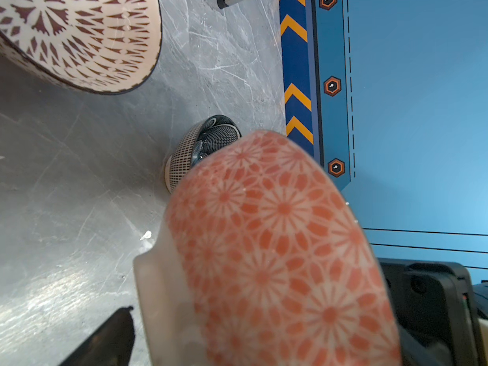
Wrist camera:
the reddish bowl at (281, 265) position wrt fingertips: 0.3 in right, 1.6 in up, 0.6 in back
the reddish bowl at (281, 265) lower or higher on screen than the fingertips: higher
